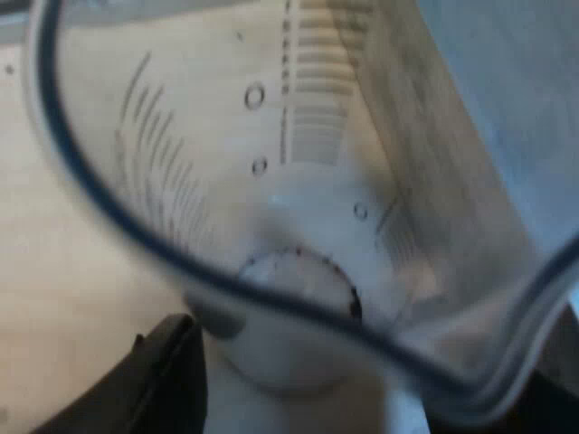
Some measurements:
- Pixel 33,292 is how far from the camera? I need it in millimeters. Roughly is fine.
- 147 mm.
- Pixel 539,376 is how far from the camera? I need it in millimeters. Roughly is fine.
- 85 mm.
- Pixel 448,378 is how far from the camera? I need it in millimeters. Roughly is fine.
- 102 mm.
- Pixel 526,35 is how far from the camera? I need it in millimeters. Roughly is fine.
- 126 mm.
